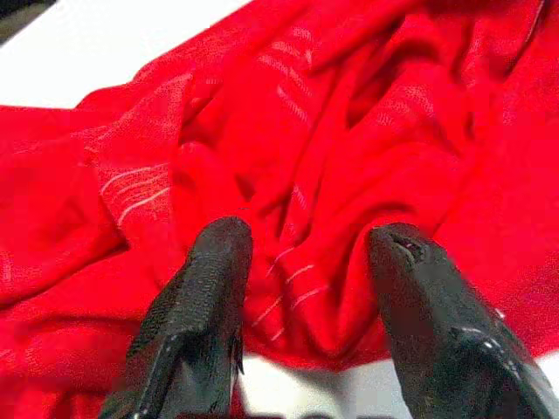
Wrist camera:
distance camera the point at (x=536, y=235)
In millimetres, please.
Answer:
97
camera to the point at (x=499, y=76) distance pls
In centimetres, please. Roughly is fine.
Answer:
13
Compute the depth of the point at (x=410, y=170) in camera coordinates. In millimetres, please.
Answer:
106
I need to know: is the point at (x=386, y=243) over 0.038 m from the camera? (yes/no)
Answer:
Yes.
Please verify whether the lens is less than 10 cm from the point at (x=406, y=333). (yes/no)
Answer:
Yes.
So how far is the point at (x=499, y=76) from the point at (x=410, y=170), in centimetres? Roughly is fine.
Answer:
6
